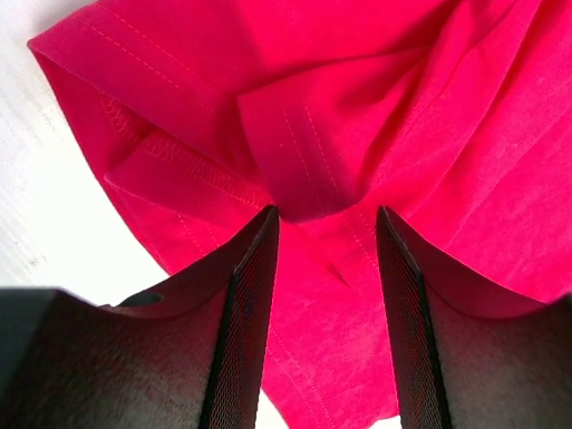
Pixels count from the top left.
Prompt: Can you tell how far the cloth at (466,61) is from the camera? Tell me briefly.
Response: The camera is 15.3 centimeters from the cloth.

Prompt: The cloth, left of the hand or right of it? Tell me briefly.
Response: It's right for the cloth.

